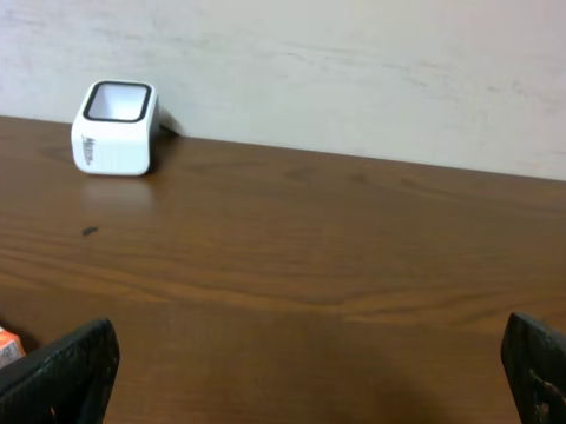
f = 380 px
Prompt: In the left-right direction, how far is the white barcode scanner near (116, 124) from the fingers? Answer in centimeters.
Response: 22.4 cm to the left.

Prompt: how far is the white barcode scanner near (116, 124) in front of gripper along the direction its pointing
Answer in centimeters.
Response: Around 37.9 cm.

